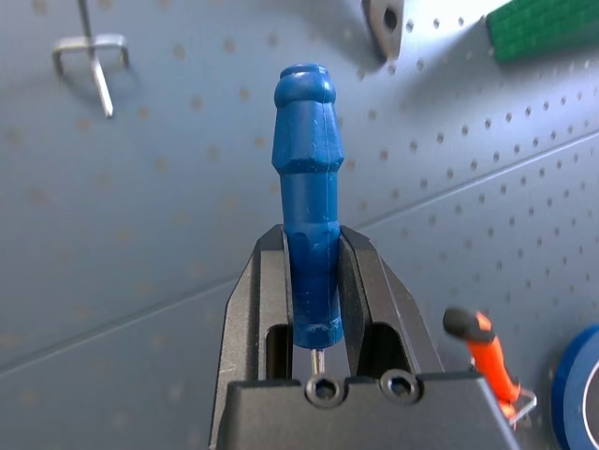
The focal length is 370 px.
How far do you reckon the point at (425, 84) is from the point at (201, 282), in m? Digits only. 0.207
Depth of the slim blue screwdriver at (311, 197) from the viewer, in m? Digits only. 0.116
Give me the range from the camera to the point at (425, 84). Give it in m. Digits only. 0.262
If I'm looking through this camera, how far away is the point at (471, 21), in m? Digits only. 0.279
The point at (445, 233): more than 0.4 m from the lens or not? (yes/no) No.
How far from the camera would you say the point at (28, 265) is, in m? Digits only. 0.181
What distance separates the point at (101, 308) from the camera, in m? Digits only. 0.191
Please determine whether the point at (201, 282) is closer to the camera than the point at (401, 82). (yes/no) Yes.
